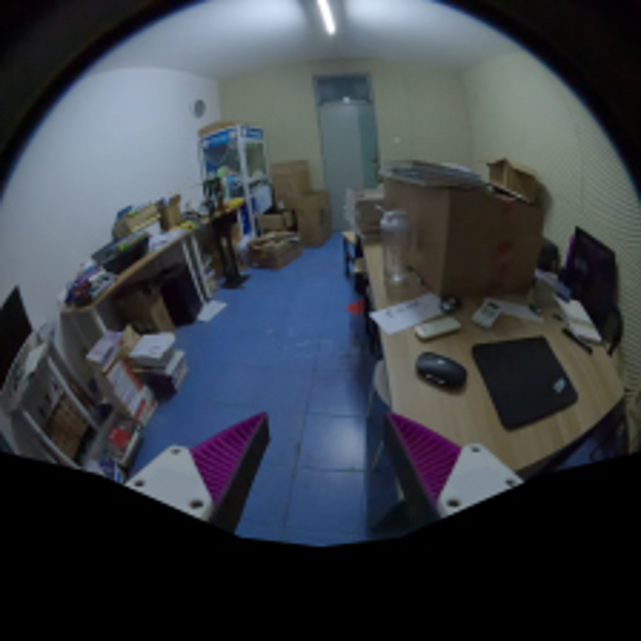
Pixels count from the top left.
* **estimated depth of the small black computer mouse at [442, 367]:** 0.4 m
* **sensor-to-large brown cardboard box at [450, 230] distance:** 0.5 m
* **the dark rectangular mouse mat at [527, 376] or the broad blue floor at [273, 359] in front:** the dark rectangular mouse mat
* **foreground pick, the point at [256, 253] vs the point at [370, 250]:** the point at [370, 250]
* **the point at [324, 273] vs the point at [204, 350] farther:** the point at [324, 273]
* **camera depth of the point at [453, 144]:** 2.7 m
* **the large brown cardboard box at [450, 230] to the small black computer mouse at [442, 367] straight line:** 0.3 m
